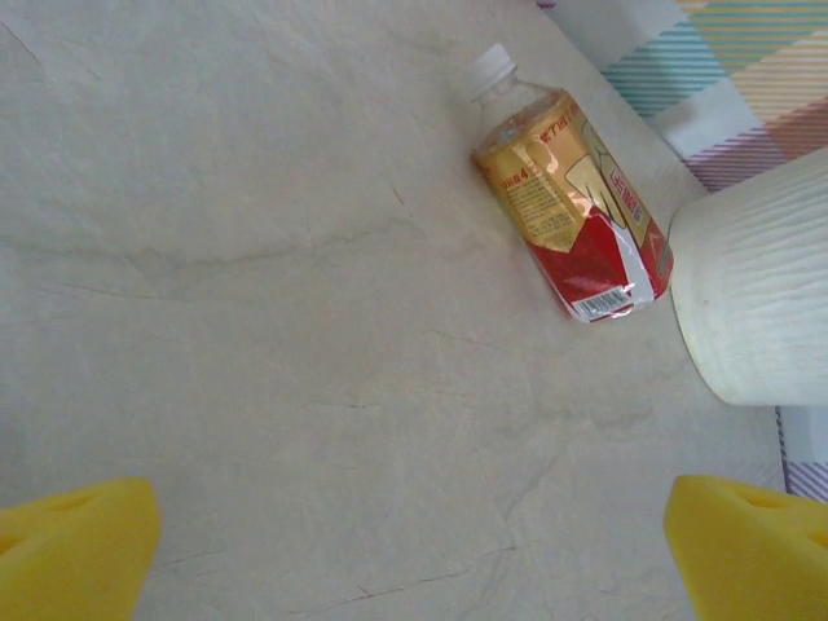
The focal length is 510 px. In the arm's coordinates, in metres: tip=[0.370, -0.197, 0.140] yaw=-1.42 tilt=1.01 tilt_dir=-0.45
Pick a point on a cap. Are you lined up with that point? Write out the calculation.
Cap: pixel (484, 71)
Going straight down, the gripper lands at: (184, 493)
Offset right in the picture ≈ 0.119 m
Offset up in the picture ≈ 0.223 m
Picture right, in the arm's axes = (cos(yaw), sin(yaw)) = (cos(-1.42), sin(-1.42)) = (0.150, -0.989)
Picture up, in the arm's axes = (-sin(yaw), cos(yaw)) = (0.989, 0.150)
Move = offset right · picture right + offset up · picture up = 0.119 · (0.150, -0.989) + 0.223 · (0.989, 0.150) = (0.238, -0.084) m
New position = tip + move = (0.370, -0.197) + (0.238, -0.084) = (0.608, -0.281) m
Distance to move = √(0.238² + (-0.084)²) = 0.252 m
Lined up (within 0.02 m)? 0.252 ≥ 0.02, so no
